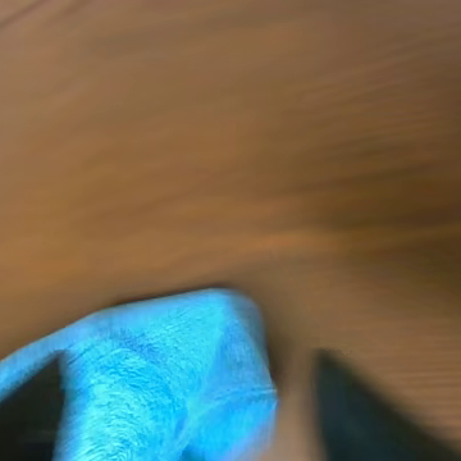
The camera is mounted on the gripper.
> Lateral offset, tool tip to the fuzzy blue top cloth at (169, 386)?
0.4 inches left
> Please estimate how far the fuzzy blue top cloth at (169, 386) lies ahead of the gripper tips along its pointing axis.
4.4 inches
